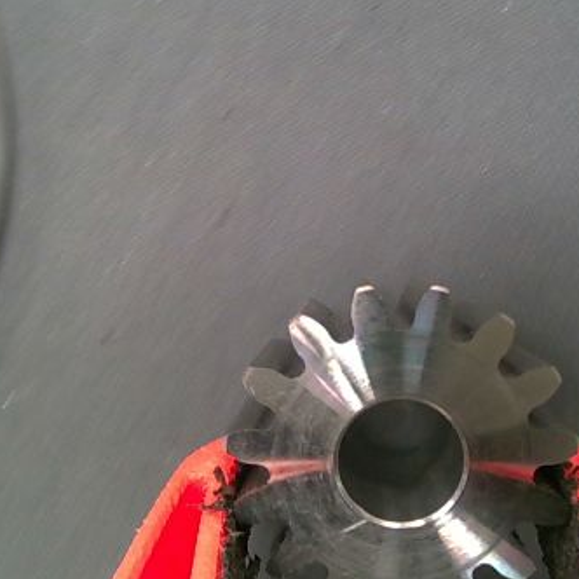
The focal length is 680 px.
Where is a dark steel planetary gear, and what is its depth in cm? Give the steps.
Pixel: (367, 490)
Edge pixels: (278, 566), (500, 367)
Size in the image = √((500 - 278)² + (566 - 367)²) = 298 px
True size ≈ 3.6 cm
Distance = focal length × true size / size in the image = 680 × 3.6 / 298 = 8.2 cm
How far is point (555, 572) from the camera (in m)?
0.09
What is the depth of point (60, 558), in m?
0.12
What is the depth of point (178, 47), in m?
0.11
